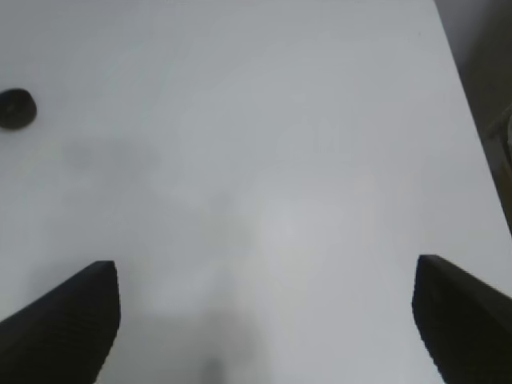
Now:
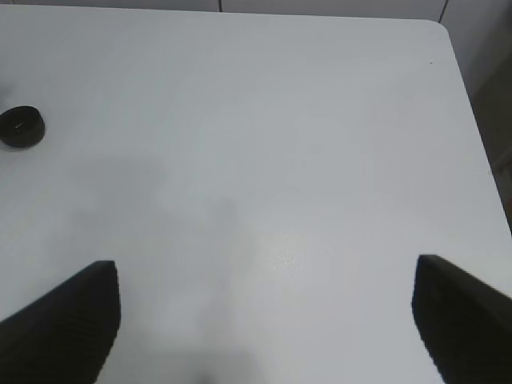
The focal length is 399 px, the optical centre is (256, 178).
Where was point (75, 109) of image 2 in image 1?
[65, 90]
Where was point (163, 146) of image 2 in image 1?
[153, 126]
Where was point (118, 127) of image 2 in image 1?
[108, 108]
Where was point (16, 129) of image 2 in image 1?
[7, 111]
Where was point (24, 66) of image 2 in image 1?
[12, 49]
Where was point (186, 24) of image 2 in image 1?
[173, 4]
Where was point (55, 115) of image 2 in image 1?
[45, 97]
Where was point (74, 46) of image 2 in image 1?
[61, 27]
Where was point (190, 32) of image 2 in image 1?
[177, 12]
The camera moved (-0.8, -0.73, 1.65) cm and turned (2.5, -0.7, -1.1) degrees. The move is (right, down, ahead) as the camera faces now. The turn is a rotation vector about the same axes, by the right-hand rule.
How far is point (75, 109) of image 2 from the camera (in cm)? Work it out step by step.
Match in image 1: (65, 90)
Lens distortion: small
Corrected for the turn = (65, 90) rotated by (-2.5, 0.7, 1.1) degrees = (74, 105)
Shift in y = 105 − 109 = -4 px, too small to triangulate
Estimated depth ≈ 55.2 cm
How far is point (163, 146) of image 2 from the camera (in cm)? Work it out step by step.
Match in image 1: (153, 126)
Lens distortion: small
Corrected for the turn = (153, 126) rotated by (-2.5, 0.7, 1.1) degrees = (160, 142)
Shift in y = 142 − 146 = -4 px, too small to triangulate
Estimated depth ≈ 52.0 cm
